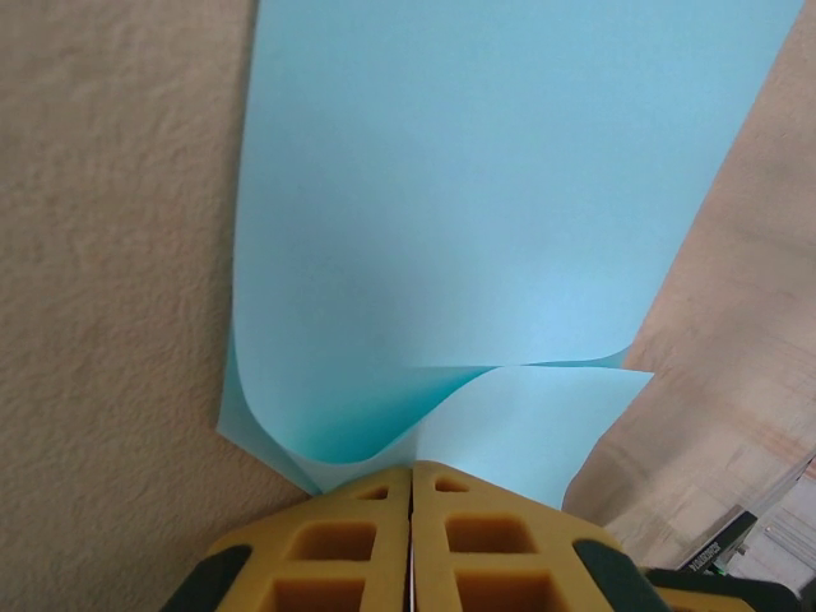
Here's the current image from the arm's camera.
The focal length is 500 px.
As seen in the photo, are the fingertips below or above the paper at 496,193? below
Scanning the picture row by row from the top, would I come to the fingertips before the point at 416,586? yes
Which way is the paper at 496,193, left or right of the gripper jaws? right
